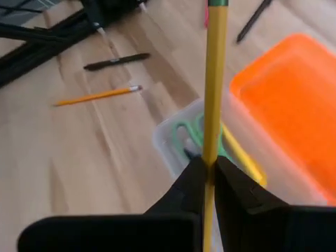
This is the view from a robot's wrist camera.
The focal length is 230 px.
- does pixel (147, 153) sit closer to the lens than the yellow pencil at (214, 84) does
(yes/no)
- No
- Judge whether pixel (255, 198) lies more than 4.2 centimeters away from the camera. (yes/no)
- Yes
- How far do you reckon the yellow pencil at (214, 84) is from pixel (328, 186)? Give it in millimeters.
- It's about 263 millimeters.
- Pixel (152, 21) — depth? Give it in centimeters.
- Its depth is about 48.6 centimeters.
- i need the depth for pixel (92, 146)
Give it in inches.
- The depth is 15.7 inches.
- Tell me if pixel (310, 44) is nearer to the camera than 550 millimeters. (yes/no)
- Yes
